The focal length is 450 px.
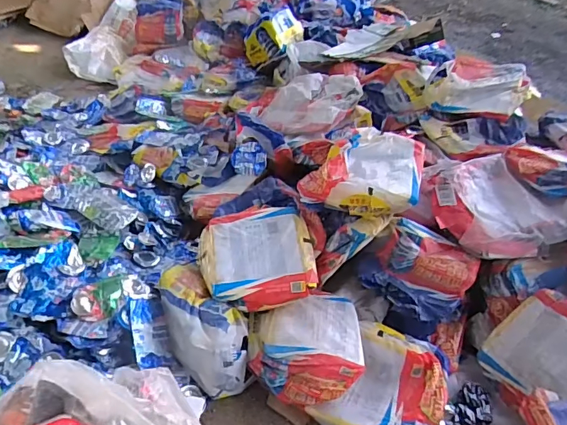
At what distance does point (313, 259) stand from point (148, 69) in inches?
53.18

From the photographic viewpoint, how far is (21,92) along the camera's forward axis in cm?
195.1

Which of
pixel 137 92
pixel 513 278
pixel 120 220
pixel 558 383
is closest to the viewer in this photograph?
pixel 558 383

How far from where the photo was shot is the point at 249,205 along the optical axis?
1.18 m

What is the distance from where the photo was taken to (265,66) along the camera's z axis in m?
2.05

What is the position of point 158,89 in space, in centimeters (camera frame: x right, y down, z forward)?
(-51.8, -51.0, 188.7)

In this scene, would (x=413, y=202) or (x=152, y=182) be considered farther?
(x=152, y=182)

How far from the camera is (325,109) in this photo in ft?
4.31

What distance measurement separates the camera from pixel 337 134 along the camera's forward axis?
47.25 inches

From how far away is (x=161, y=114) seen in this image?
1714 millimetres

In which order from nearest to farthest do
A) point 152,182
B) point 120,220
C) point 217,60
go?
point 120,220, point 152,182, point 217,60

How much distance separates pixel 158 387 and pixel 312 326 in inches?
23.97

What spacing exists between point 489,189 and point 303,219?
462 millimetres

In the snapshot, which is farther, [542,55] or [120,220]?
[542,55]

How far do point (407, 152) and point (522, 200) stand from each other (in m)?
0.29

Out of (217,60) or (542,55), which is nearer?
(217,60)

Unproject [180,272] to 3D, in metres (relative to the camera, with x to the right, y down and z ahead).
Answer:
(-0.234, 0.136, 1.034)

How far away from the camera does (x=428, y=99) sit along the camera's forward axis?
1354 millimetres

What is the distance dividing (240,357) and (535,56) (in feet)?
7.95

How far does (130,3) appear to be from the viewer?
2309mm

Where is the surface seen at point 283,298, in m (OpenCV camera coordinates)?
(0.001, 0.187, 0.986)

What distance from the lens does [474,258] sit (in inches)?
40.81

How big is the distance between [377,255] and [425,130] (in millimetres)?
436
